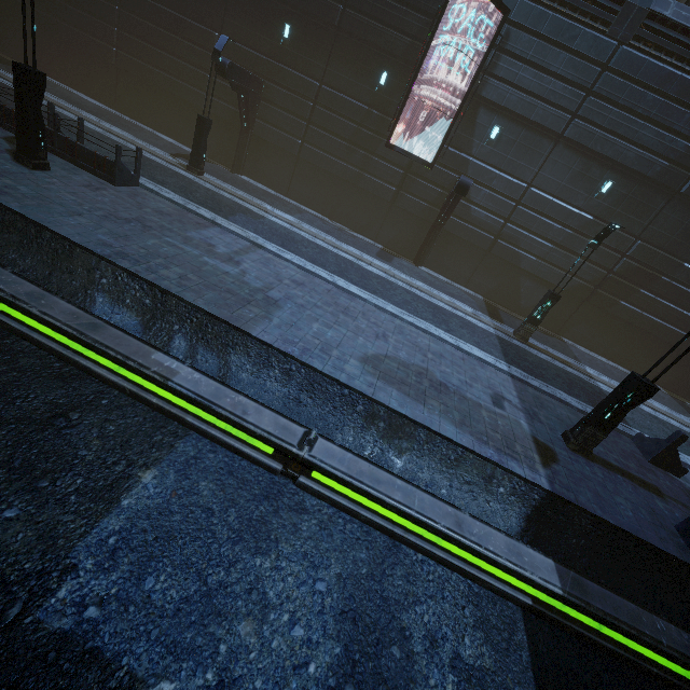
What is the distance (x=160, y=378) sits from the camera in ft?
20.1

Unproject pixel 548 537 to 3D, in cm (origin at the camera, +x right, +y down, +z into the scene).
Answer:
(431, 408, 732)

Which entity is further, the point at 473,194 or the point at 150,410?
the point at 473,194

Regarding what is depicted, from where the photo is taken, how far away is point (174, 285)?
26.4 ft

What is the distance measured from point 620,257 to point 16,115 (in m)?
24.6

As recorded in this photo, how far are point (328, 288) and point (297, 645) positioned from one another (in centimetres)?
929

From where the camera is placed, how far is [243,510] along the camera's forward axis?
5.56m

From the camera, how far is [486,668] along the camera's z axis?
5109mm

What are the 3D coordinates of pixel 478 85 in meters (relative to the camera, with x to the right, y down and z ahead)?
(6.29, -12.25, 16.30)

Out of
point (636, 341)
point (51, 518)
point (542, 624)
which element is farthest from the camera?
point (636, 341)

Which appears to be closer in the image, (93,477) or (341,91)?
(93,477)

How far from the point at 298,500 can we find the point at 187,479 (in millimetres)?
1892

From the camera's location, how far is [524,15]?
14977 mm

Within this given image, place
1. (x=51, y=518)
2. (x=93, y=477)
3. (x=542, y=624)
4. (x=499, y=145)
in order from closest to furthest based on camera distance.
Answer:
1. (x=51, y=518)
2. (x=93, y=477)
3. (x=542, y=624)
4. (x=499, y=145)

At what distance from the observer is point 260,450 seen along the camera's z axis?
6379 millimetres

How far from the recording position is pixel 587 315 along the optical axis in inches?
766

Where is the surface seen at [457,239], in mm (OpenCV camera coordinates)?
(6368, -5941, 19500)

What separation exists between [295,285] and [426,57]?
44.9 feet

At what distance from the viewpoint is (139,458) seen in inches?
219

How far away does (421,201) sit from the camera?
19.0 metres

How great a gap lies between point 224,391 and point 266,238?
8.47 metres

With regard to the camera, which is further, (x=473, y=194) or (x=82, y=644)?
(x=473, y=194)

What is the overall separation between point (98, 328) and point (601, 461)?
41.1ft
